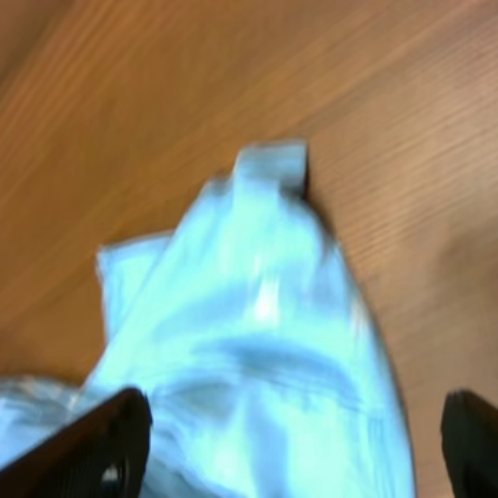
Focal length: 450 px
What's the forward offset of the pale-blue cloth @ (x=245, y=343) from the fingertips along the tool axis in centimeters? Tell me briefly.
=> About 14.5 centimeters along the axis.
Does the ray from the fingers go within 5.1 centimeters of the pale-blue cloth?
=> Nope.
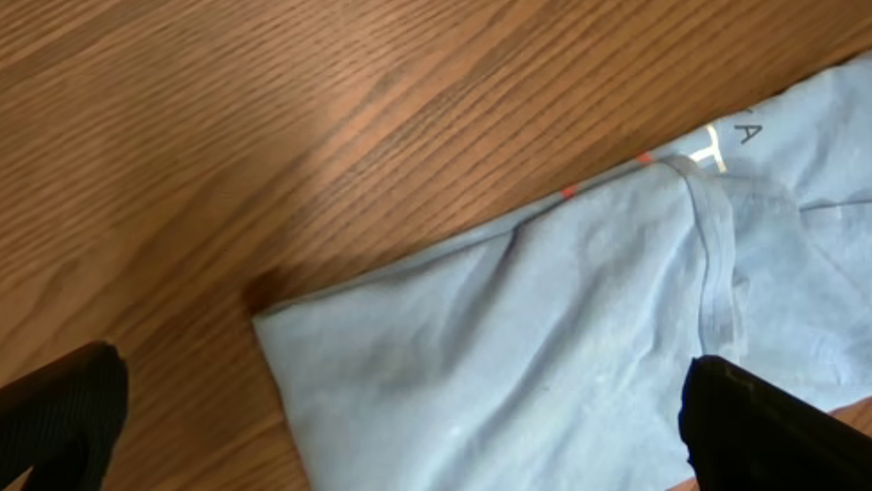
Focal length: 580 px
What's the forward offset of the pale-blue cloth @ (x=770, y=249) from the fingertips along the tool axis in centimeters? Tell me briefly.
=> About 19.2 centimeters along the axis.
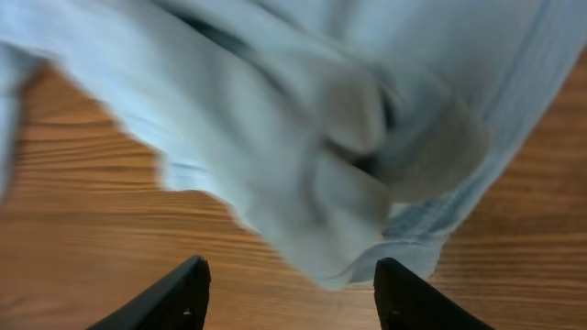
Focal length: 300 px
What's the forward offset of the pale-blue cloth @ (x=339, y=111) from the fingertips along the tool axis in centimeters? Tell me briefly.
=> About 5.8 centimeters along the axis.
